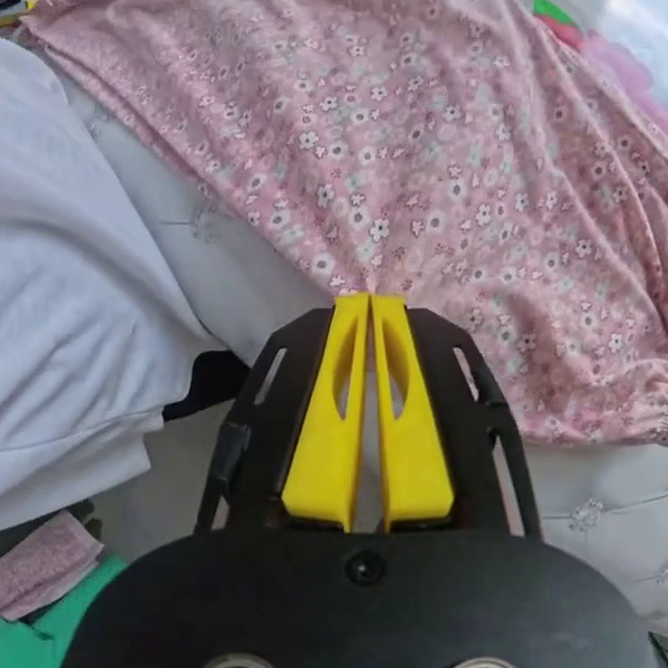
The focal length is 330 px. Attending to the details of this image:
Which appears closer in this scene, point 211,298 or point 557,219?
point 557,219

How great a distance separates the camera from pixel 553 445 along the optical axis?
0.189 meters

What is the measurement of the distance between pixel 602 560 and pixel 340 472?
0.295 m

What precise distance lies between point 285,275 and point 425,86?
16.5 cm

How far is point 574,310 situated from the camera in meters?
0.168

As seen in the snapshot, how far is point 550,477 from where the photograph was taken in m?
0.192

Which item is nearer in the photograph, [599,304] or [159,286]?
[599,304]

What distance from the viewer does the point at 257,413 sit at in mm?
80

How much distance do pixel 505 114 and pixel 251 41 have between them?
205 millimetres

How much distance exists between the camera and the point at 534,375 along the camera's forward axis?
0.577 feet

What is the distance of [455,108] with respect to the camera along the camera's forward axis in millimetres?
183

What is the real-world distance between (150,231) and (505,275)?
0.828 feet

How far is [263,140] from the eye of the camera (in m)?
0.206

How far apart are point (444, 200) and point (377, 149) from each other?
2.22 inches

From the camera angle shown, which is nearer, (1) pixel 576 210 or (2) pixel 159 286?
(1) pixel 576 210

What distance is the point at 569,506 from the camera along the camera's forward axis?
0.623ft

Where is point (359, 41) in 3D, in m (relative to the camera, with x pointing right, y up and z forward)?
(0.017, 0.217, 0.189)

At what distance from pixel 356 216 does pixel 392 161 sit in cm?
4.5

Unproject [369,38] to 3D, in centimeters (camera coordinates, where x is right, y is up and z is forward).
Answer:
(2.4, 21.8, 18.8)

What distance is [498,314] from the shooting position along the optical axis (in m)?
0.181

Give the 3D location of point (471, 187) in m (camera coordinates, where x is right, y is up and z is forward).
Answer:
(0.086, 0.092, 0.187)
